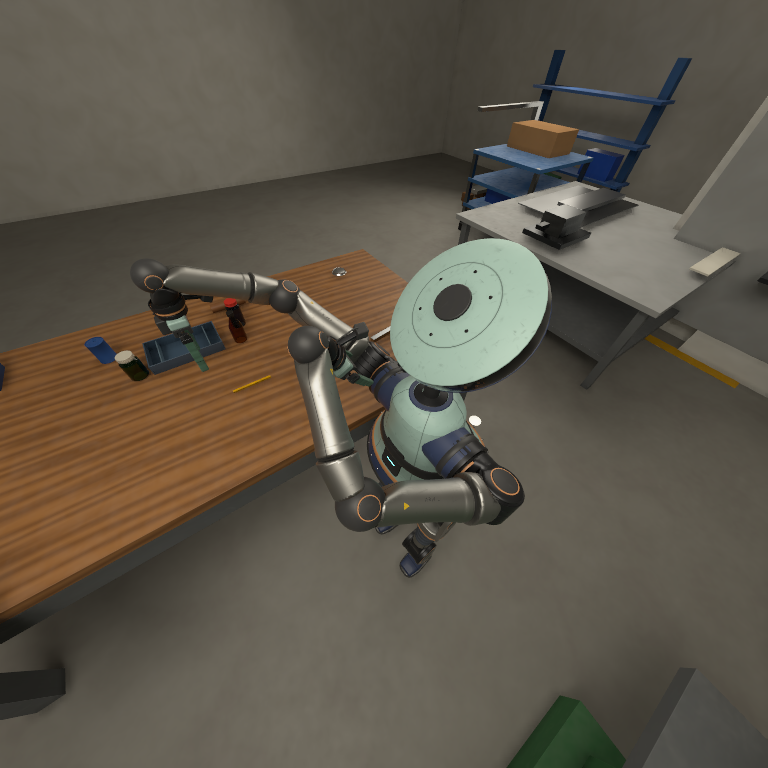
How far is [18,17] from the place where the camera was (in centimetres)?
339.7

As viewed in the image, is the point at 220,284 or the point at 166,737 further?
the point at 166,737

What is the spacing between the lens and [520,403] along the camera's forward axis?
2414 mm

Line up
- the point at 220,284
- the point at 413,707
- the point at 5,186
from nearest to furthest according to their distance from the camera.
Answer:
the point at 220,284, the point at 413,707, the point at 5,186

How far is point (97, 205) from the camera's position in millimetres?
4676

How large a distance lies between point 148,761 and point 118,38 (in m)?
6.878

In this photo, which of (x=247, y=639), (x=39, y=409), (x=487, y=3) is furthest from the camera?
(x=487, y=3)

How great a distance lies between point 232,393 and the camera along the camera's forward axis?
125.5 cm

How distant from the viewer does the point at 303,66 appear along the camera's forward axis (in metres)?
5.007

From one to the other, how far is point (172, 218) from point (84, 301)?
2.126 metres

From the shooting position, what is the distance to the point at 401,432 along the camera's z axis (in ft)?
2.369

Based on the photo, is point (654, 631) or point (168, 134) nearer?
point (654, 631)

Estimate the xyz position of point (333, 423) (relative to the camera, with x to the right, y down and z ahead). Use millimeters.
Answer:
(-82, 64, 492)

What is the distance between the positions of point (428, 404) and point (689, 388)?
3.120 m

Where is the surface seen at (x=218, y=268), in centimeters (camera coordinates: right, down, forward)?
(-197.8, -138.0, 363.1)

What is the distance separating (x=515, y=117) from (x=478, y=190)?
242.8cm

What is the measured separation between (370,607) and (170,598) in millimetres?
1014

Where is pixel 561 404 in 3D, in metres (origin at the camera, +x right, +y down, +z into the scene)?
(1.413, 0.163, 2.418)

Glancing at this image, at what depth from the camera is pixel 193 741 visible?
1.234 metres

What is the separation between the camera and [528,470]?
2043 millimetres

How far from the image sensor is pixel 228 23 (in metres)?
4.273

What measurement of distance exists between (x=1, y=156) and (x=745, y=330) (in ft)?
27.387

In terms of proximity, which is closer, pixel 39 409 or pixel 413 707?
pixel 39 409
